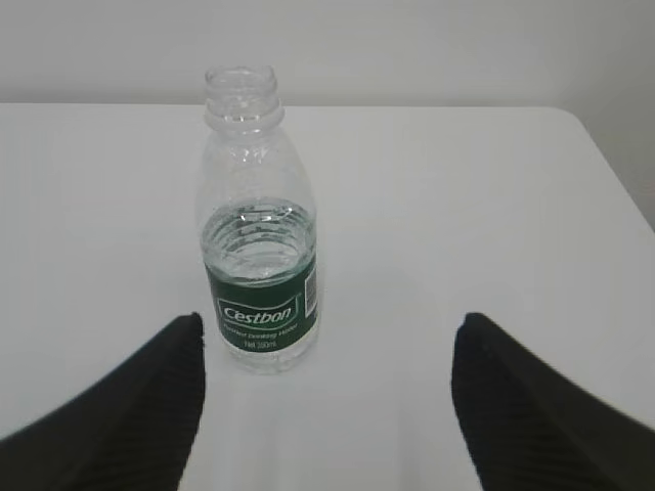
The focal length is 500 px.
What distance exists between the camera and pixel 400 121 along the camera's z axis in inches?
20.81

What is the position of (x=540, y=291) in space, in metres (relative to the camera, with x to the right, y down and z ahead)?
(0.146, 0.044, 0.350)

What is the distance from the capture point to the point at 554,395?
0.082 meters

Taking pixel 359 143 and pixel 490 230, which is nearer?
pixel 490 230

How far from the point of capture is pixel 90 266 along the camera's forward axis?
0.370 meters

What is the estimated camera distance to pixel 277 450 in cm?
26.7

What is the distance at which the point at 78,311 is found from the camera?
0.339 meters

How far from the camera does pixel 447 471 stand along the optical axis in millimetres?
258

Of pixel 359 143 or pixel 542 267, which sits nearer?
pixel 542 267

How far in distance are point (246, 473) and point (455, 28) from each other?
434mm

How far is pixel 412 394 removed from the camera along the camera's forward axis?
0.955ft

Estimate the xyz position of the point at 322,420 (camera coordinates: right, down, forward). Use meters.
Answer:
(-0.004, 0.107, 0.279)

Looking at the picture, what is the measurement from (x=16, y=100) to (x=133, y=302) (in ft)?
1.204

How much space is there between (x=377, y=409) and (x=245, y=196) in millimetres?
144

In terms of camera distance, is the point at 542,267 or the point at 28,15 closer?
the point at 542,267

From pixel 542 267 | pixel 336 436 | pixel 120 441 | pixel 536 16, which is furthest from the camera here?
pixel 536 16

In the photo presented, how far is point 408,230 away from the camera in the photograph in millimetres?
400

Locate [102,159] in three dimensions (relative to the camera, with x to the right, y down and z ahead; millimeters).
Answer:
(-213, -64, 476)

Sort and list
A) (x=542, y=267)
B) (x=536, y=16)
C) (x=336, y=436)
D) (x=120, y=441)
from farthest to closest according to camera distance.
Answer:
1. (x=536, y=16)
2. (x=542, y=267)
3. (x=336, y=436)
4. (x=120, y=441)

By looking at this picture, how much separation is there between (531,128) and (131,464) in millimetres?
516

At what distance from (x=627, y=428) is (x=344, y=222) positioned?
0.338 metres

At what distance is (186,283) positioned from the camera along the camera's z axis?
1.172ft

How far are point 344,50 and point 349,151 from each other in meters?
0.112
